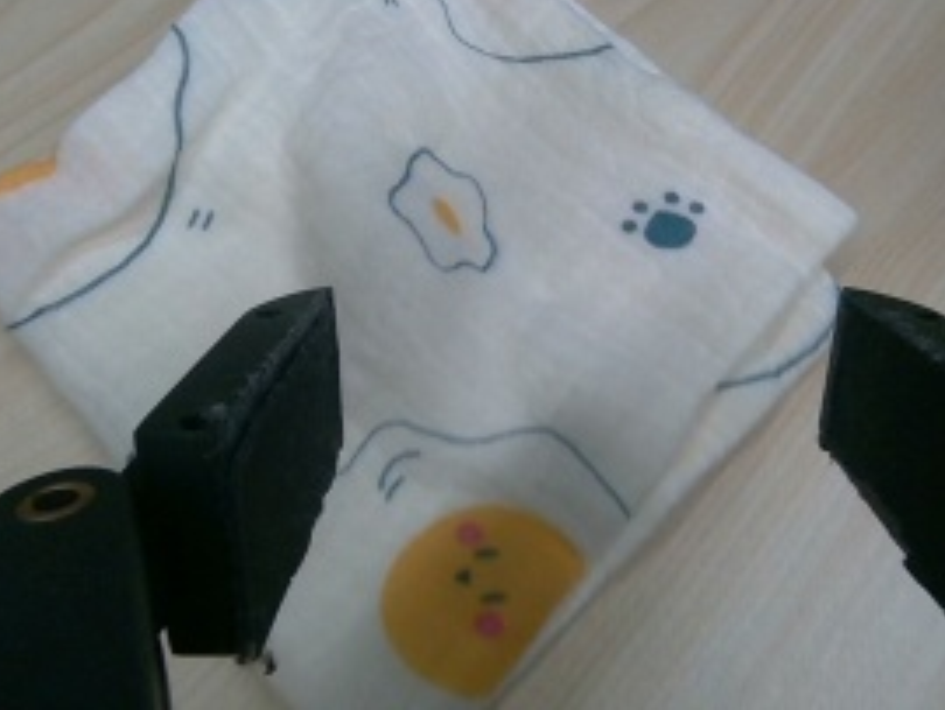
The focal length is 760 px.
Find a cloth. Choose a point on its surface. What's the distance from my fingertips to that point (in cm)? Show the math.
Where the fingertips would meet: at (587, 333), depth ≈ 11.2 cm
Cloth: at (386, 131), depth ≈ 16.6 cm
Forward = object depth - fingertip depth = 16.6 - 11.2 = 5.4 cm
Right of the fingertips ≈ -3.9 cm
Down from the fingertips ≈ -4.1 cm
Straight-line distance = √(forward² + right² + down²) = √(5.4² + (-3.9)² + (-4.1)²) = 7.8 cm
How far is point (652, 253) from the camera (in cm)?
16.5
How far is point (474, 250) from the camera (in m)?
0.164
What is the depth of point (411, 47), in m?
0.178
